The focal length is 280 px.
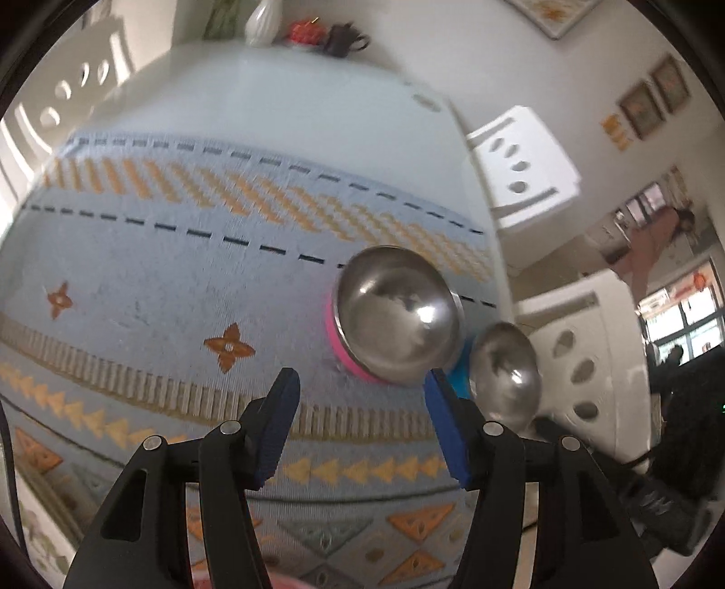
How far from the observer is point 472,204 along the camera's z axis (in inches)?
17.21

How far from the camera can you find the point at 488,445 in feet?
0.222

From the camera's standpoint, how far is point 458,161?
49.0 cm

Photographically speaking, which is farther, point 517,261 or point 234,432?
point 517,261

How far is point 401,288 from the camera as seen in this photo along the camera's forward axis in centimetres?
24.5

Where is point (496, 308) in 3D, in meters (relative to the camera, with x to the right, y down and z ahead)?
(0.191, 0.008, 0.358)

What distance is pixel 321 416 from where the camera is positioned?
0.222 metres

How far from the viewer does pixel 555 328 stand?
0.390 metres

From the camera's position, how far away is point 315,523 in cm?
18.1

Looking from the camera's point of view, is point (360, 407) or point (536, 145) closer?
point (360, 407)

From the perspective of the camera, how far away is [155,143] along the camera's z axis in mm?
247

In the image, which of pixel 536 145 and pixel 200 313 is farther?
pixel 536 145

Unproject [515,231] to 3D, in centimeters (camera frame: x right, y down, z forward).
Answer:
(32.8, -15.0, 50.7)

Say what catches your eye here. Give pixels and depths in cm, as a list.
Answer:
- pink-sided steel bowl [394,312]: 24.8 cm
- bench [290,113]: 35.6 cm
- blue-sided steel bowl [505,371]: 26.7 cm

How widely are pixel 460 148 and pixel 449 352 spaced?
0.506 meters

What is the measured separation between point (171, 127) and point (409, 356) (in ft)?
1.395

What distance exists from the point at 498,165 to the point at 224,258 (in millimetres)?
645

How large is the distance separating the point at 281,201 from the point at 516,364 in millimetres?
315
